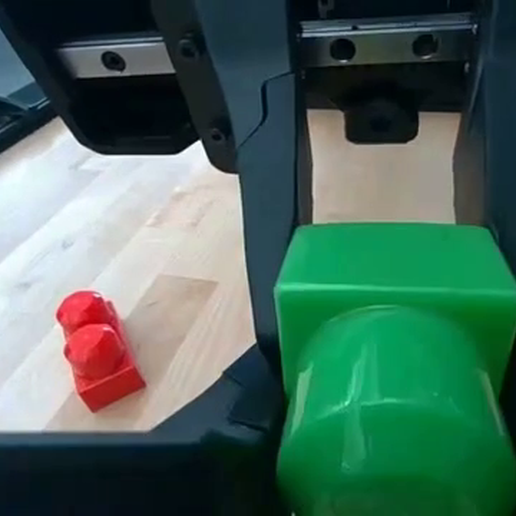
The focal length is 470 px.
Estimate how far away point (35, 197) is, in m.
0.453
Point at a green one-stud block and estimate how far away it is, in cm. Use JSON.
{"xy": [397, 293], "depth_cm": 6.1}
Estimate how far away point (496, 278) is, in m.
0.062
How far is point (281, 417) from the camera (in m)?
0.065
